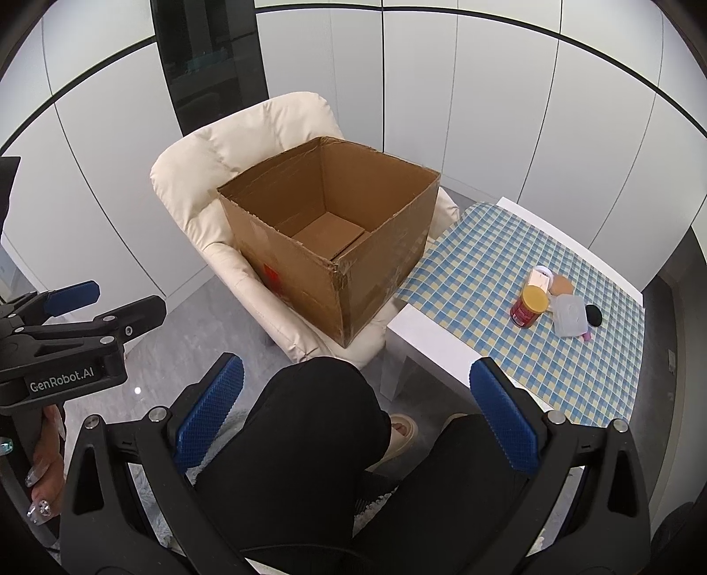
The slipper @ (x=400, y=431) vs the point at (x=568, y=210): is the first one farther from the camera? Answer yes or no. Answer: No
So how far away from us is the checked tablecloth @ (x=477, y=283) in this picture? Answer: The camera is 50.0 cm from the checked tablecloth @ (x=477, y=283).
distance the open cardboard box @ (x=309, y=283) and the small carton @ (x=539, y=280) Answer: Roughly 42.0 cm.
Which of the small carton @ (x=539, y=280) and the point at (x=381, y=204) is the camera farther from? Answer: The point at (x=381, y=204) is further.
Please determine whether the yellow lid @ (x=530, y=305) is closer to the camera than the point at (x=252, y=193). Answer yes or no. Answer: Yes
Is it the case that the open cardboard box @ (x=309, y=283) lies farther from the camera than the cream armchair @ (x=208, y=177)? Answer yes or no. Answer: No
